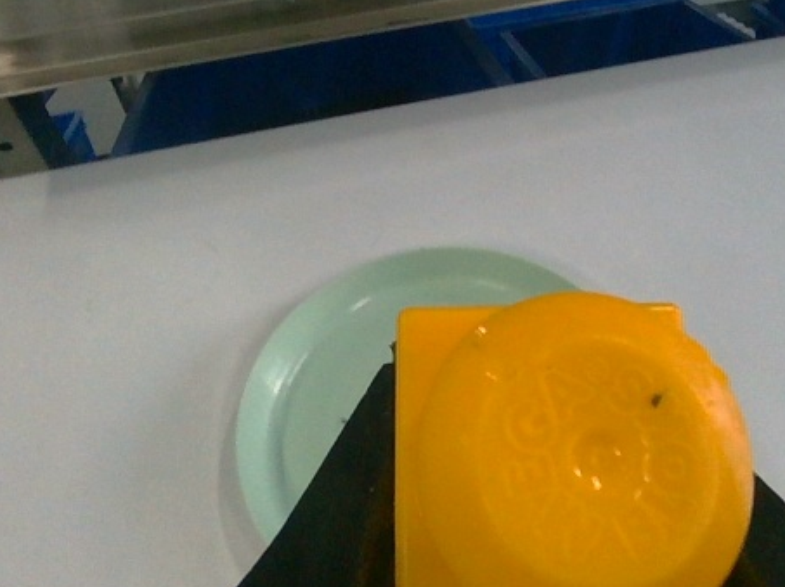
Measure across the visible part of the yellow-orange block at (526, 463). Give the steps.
Physical size ≈ 3.5 cm
Edge pixels: (394, 463), (752, 463)
Apparent size = 752 - 394 = 358 px
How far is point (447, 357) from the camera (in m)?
0.074
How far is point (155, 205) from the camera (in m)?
0.443
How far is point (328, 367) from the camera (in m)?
0.339
